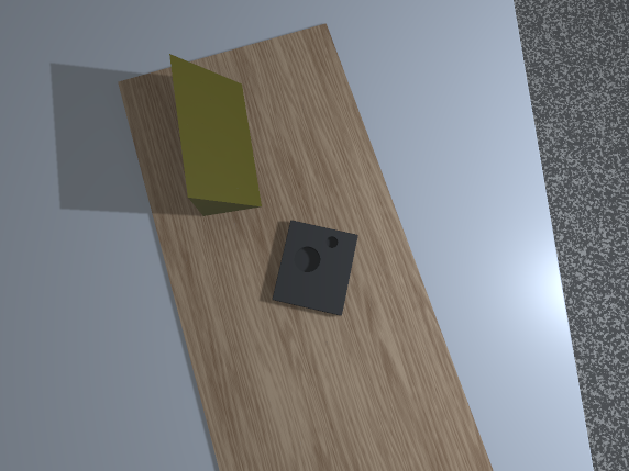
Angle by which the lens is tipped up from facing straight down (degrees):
11
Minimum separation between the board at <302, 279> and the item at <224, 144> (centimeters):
3.2
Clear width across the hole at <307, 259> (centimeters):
2.5
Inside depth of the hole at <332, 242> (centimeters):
0.5
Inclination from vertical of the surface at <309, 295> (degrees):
90
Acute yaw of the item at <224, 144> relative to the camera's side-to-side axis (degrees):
80
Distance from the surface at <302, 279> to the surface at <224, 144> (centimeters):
14.7
